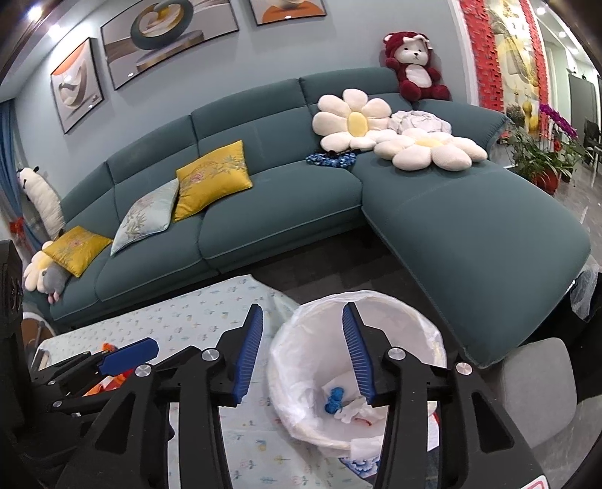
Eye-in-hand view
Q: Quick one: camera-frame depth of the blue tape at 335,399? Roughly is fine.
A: I'd estimate 37 centimeters.
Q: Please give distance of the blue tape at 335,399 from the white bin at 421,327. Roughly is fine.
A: ~21 centimeters
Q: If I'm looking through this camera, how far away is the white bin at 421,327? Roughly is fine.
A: That's 31 centimeters.
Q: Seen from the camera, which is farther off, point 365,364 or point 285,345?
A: Point 285,345 is the more distant one.
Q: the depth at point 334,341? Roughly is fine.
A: Somewhere near 43 centimeters.
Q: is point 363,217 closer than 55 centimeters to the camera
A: No
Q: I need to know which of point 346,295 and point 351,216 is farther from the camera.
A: That's point 351,216.
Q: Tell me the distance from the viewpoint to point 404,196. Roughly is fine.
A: Estimated at 70 centimeters.
